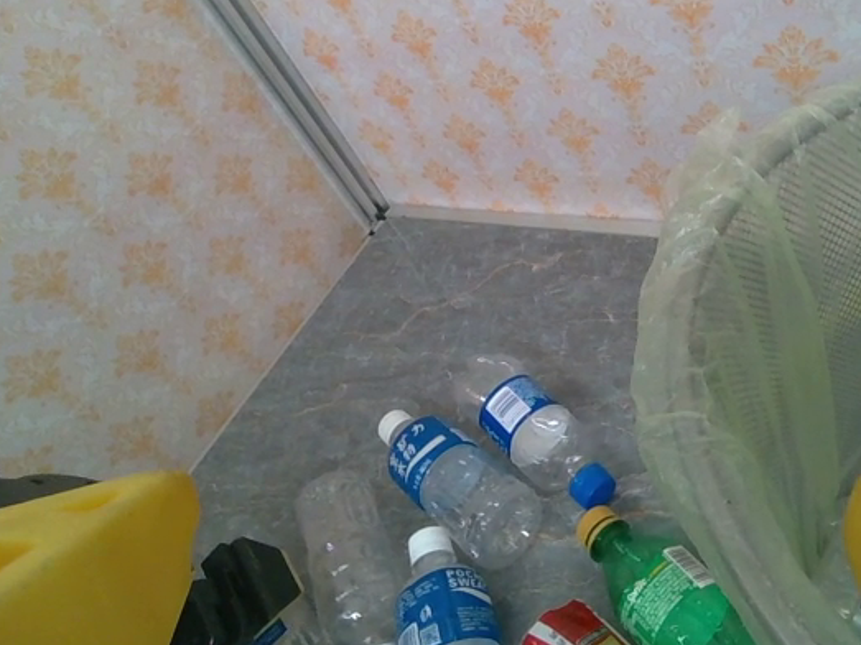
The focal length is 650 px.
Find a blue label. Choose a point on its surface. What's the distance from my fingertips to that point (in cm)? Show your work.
Where the fingertips would meet: at (524, 503), depth ≈ 9.3 cm
Blue label: at (446, 607), depth ≈ 39.7 cm
Ahead = object depth - fingertip depth = 39.7 - 9.3 = 30.4 cm
Right of the fingertips ≈ -4.7 cm
Down from the fingertips ≈ 18.0 cm
Total distance = √(ahead² + right² + down²) = √(30.4² + (-4.7)² + 18.0²) = 35.6 cm
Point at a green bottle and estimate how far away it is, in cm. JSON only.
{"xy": [667, 599], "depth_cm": 35.6}
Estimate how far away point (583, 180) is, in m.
0.688
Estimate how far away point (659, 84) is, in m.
0.555
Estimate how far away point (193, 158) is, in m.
0.708
